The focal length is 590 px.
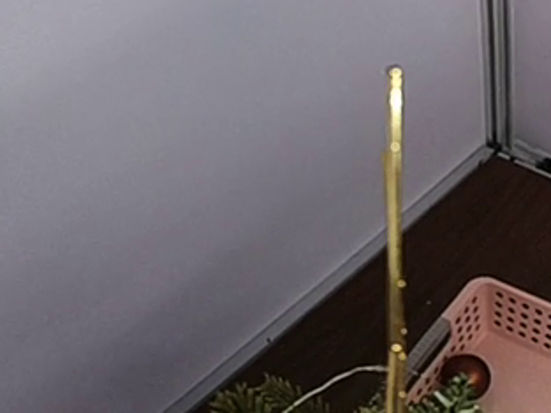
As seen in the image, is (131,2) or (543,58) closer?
(131,2)

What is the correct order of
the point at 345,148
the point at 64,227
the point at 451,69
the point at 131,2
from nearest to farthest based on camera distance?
1. the point at 131,2
2. the point at 64,227
3. the point at 345,148
4. the point at 451,69

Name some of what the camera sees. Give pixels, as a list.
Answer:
- star (393,290)

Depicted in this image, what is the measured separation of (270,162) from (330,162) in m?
0.086

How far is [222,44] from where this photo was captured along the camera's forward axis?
20.53 inches

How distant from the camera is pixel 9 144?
439 millimetres

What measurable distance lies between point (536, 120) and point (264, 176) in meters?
0.431

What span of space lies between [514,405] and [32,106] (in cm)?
50.9

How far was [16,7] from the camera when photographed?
0.398 m

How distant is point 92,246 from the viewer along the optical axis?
0.522m

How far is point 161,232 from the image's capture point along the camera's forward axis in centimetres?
56.3

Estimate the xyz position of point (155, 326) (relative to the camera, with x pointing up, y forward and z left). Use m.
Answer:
(-0.123, 0.602, 0.126)

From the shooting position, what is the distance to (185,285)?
60.6cm

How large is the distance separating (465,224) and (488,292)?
189 millimetres

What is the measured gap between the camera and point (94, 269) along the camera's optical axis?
20.91 inches

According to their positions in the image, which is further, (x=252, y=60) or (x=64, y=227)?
(x=252, y=60)

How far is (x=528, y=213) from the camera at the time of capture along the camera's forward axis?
2.356ft

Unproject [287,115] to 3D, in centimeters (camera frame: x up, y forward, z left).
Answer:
(9.3, 60.0, -1.2)
